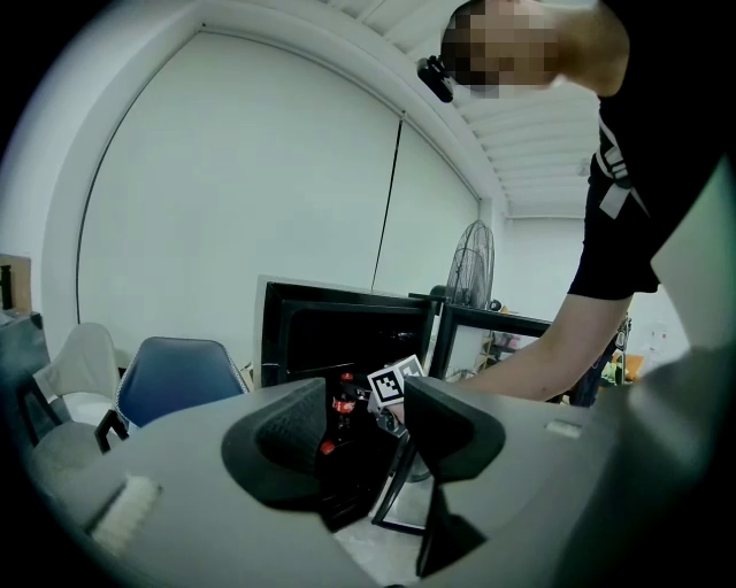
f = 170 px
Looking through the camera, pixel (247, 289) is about 73.1 cm away.
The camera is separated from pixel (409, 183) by 126.0 cm.
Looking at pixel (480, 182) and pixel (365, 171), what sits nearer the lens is pixel (365, 171).
